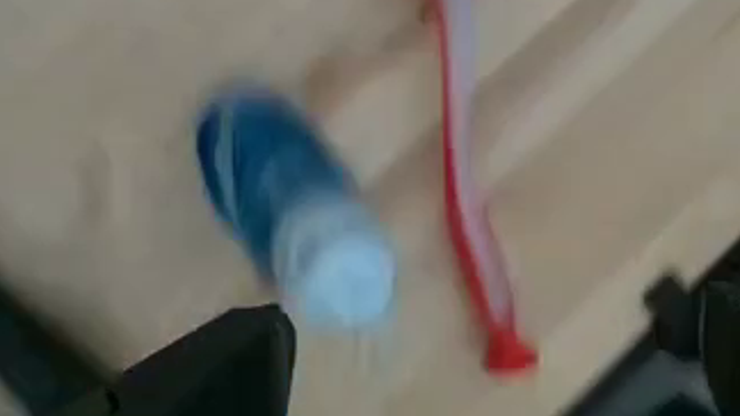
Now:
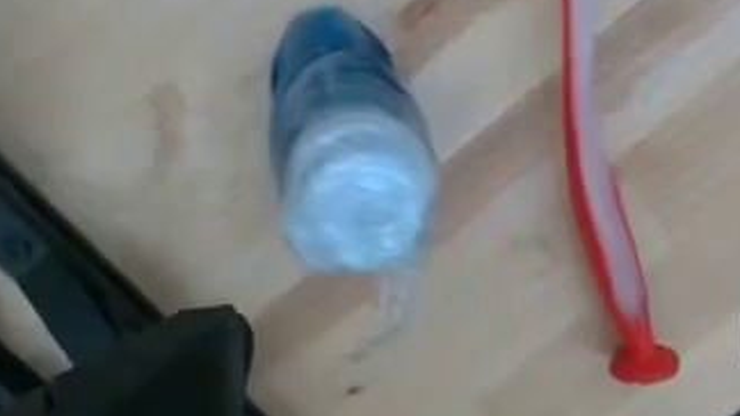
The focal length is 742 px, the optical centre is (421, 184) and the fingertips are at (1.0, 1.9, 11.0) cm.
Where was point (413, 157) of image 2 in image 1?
[377, 237]
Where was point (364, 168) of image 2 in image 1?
[350, 253]
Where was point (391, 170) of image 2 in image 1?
[366, 249]
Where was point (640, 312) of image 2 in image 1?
[507, 319]
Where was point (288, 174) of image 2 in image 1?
[277, 255]
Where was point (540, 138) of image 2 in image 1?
[421, 178]
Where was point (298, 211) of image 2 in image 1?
[301, 284]
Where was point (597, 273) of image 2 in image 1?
[472, 290]
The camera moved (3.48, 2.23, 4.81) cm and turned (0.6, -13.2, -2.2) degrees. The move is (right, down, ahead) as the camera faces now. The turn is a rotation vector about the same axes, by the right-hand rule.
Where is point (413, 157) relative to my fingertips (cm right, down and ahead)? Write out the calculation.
Same point in image 1: (377, 237)
Lens distortion: small
Corrected for the turn = (377, 237) rotated by (-0.6, 13.2, 2.2) degrees = (547, 247)
Disparity in x = 547 - 413 = 134 px
Pixels from centre = 547 - 421 = 126 px
Depth = (focal length * move right - pixels from centre * move ahead) / disparity = (742 * 3.48 - 126 * 4.81) / 134 = (2582.16 - 606.06) / 134 = 1976.1 / 134 = 14.7 cm
Right of the camera = (x - centre x) * depth / focal length = (413 - 421) * 14.7 / 742 = -0.2 cm
Down from the camera = (y - centre y) * depth / focal length = (157 - 184) * 14.7 / 742 = -0.5 cm
Offset = (right, down, depth) - fingertips = (-0.2, -0.5, 14.7) - (1.0, 1.9, 11.0) = (-1.2, -2.4, 3.7) cm
Would closing now pinch that exact spot? no
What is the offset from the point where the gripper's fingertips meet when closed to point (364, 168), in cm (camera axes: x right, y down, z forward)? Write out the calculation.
Same point in image 1: (350, 253)
Lens distortion: small
Corrected for the turn = (350, 253) rotated by (-0.6, 13.2, 2.2) degrees = (519, 262)
Disparity in x = 519 - 364 = 155 px
Pixels from centre = 519 - 421 = 98 px
Depth = (focal length * move right - pixels from centre * move ahead) / disparity = (742 * 3.48 - 98 * 4.81) / 155 = (2582.16 - 471.38) / 155 = 2110.78 / 155 = 13.6 cm
Right of the camera = (x - centre x) * depth / focal length = (364 - 421) * 13.6 / 742 = -1.0 cm
Down from the camera = (y - centre y) * depth / focal length = (168 - 184) * 13.6 / 742 = -0.3 cm
Offset = (right, down, depth) - fingertips = (-1.0, -0.3, 13.6) - (1.0, 1.9, 11.0) = (-2.0, -2.2, 2.6) cm
Would closing now pinch that exact spot? no
